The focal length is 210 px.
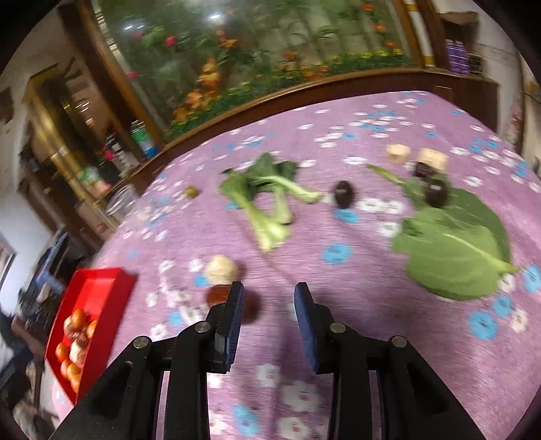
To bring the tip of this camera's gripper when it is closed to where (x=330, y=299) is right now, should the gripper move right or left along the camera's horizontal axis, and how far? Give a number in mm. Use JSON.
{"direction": "right", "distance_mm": 45}

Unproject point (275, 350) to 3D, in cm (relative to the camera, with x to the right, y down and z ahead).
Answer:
(0.6, 8.4, 13.2)

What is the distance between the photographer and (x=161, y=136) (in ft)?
4.090

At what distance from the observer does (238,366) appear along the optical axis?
0.133 m

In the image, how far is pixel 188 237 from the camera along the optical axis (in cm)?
27.5

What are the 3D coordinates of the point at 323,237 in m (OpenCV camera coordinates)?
(0.049, 0.004, 0.180)

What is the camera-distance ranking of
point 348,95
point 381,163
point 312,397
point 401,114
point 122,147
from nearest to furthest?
point 312,397
point 381,163
point 401,114
point 348,95
point 122,147

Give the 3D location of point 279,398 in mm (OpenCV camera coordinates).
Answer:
(8, 110, 106)

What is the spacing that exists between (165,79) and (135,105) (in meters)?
0.283

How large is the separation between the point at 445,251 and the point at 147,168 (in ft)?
5.320

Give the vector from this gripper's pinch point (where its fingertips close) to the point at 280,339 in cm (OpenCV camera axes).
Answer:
(0.8, 4.1, 0.8)

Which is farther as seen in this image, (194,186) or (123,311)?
(194,186)

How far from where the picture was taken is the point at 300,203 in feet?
0.744

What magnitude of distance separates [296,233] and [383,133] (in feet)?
0.774

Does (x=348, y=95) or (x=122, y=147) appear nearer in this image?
(x=348, y=95)

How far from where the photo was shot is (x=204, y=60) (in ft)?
2.843

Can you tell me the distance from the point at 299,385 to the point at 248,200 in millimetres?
211

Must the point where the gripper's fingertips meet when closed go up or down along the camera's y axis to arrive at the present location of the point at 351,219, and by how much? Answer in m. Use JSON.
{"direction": "up", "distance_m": 0.050}

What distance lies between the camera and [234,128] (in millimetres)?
1142

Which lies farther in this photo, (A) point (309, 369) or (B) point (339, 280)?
(B) point (339, 280)

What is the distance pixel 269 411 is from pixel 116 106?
1870 millimetres

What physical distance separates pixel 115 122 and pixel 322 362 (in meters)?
1.798

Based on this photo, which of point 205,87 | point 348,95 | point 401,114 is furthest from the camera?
point 205,87

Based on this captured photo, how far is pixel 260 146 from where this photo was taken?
0.403m

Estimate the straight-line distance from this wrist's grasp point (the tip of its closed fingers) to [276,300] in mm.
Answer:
36

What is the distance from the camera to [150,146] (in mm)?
1243

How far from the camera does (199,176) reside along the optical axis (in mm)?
426
